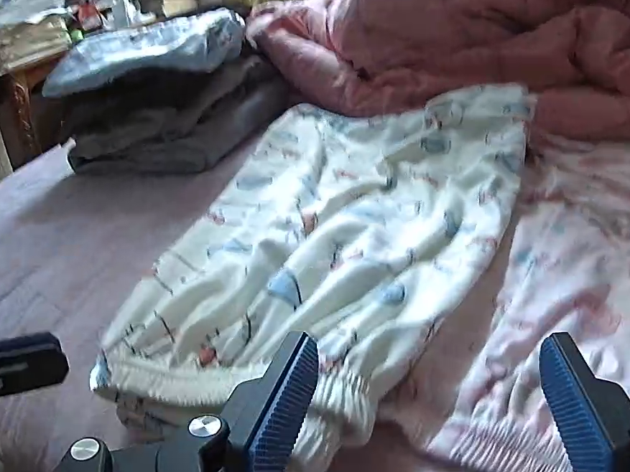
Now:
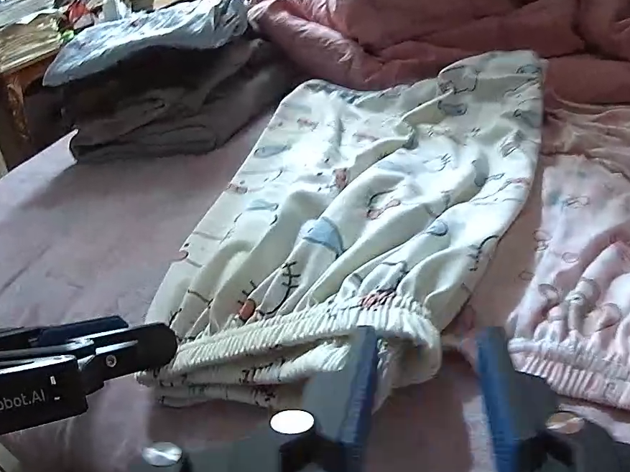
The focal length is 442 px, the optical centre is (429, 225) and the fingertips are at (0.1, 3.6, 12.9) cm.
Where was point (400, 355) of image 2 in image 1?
[335, 429]
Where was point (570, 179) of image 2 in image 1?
[544, 234]
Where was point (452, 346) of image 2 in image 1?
[390, 418]
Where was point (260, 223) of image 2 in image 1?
[232, 266]
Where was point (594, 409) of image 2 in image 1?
out of view
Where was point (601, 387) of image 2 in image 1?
[532, 471]
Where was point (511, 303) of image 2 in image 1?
[456, 376]
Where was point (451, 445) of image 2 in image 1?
out of view
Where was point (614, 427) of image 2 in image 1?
out of view
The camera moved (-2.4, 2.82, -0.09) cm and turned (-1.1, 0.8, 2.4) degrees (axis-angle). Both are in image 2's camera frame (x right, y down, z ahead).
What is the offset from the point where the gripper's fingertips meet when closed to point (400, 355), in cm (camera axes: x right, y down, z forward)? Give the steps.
In image 1: (335, 429)
Lens distortion: too large to triangulate
Depth ≈ 15.6 cm
Right of the camera = (x - centre x) · depth / focal length = (400 - 429) · 15.6 / 442 = -1.0 cm
Down from the camera = (y - centre y) · depth / focal length = (355 - 225) · 15.6 / 442 = 4.6 cm
Offset = (right, down, depth) - fingertips = (-1.0, 4.6, 15.6) - (0.1, 3.6, 12.9) = (-1.1, 1.0, 2.7) cm
If I closed now, would that point be between the fingertips? no
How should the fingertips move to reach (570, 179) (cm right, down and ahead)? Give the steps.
In image 1: (544, 234)
Lens distortion: small
Corrected for the turn = (544, 234) rotated by (1.1, -0.8, -2.4) degrees = (538, 221)
Parallax in y = 221 - 179 = 42 px
Pixels from centre = 221 - 225 = -4 px
Depth = (focal length · move down - pixels from centre · move ahead) / parallax = (442 · 2.82 - (-4) · (-0.09)) / 42 = (1246.44 - 0.36) / 42 = 1246.08 / 42 = 29.7 cm
Right of the camera ≈ 9.9 cm
Down from the camera ≈ -3.2 cm
Offset = (right, down, depth) - fingertips = (9.9, -3.2, 29.7) - (0.1, 3.6, 12.9) = (9.8, -6.8, 16.8) cm
If I closed now, would that point be between the fingertips? no
